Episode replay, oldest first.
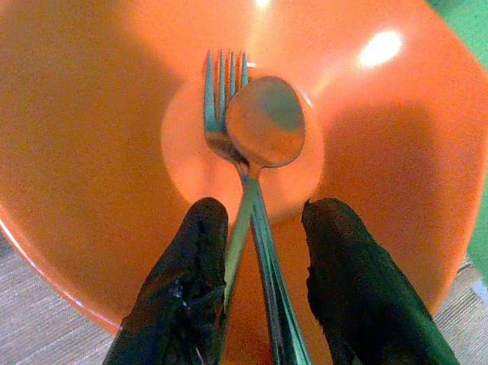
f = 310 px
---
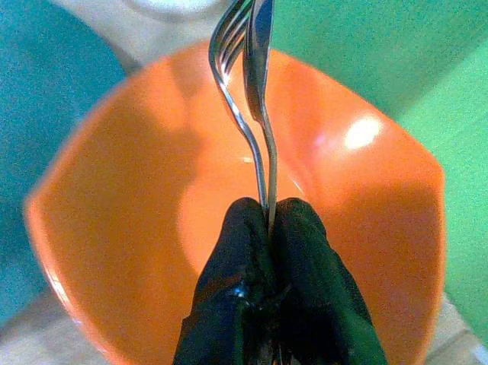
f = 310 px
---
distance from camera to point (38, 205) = 12 centimeters
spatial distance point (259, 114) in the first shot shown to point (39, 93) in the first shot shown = 9 centimeters
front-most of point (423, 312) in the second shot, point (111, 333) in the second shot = Point (111, 333) in the second shot
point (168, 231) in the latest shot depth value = 18 centimeters
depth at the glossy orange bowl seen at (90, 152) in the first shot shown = 12 centimeters
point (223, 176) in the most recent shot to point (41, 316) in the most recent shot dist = 12 centimeters
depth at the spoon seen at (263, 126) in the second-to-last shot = 15 centimeters
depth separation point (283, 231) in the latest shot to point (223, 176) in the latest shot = 12 centimeters
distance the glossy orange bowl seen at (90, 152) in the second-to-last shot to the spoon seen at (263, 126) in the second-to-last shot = 8 centimeters
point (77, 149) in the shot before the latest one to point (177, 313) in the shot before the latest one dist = 8 centimeters
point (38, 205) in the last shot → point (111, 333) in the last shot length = 6 centimeters
